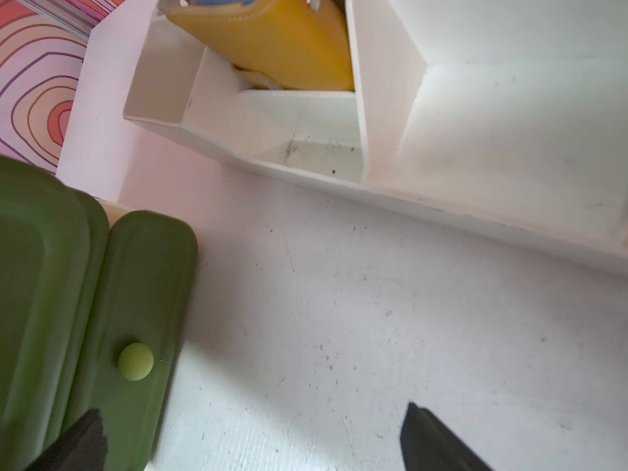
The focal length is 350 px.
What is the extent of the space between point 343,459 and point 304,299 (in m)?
0.080

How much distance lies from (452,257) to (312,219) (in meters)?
0.084

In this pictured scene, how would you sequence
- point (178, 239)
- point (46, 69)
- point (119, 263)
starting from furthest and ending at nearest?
point (46, 69), point (178, 239), point (119, 263)

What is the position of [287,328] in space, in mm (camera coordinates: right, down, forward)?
(-18, 54, 218)

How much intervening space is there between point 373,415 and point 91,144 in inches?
21.36

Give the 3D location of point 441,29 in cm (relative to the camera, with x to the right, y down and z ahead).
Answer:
(4.7, -7.4, 14.2)

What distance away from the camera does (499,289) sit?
0.160 m

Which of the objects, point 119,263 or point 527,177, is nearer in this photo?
point 527,177

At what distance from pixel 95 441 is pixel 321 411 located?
0.133 meters

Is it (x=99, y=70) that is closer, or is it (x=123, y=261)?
(x=123, y=261)

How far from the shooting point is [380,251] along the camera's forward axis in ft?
0.632

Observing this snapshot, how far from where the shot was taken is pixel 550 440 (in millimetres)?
143

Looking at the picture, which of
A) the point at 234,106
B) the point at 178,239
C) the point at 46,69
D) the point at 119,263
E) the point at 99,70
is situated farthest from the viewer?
the point at 46,69

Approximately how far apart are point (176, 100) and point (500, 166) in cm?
15.4

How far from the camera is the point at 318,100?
15.9cm

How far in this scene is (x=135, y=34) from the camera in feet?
1.562

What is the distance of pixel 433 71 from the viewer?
0.165 m

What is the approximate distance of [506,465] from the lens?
148 millimetres

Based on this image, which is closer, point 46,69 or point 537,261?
point 537,261

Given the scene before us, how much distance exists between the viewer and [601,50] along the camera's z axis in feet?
0.423

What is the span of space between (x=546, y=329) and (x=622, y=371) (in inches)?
0.87

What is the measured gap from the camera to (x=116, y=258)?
220mm

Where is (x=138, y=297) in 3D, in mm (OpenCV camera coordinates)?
(-130, 42, 238)
